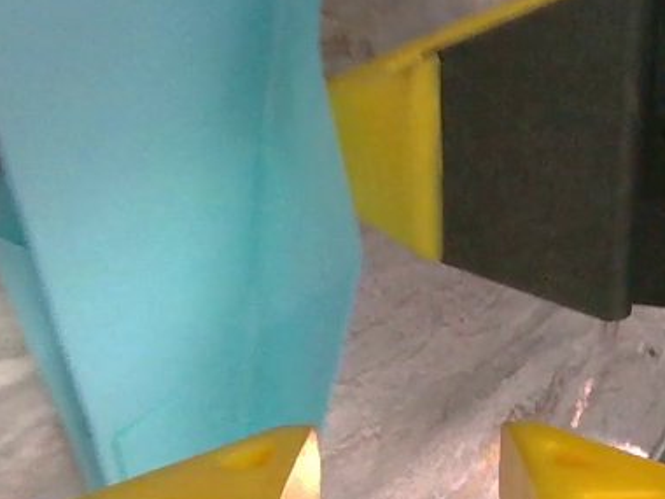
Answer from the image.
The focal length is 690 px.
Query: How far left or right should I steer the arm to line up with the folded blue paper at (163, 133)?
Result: Estimate: 49 mm to the left.
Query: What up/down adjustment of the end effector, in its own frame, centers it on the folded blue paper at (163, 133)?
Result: It's 24 mm up.
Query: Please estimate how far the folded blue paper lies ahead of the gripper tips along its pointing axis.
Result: Close to 63 mm.
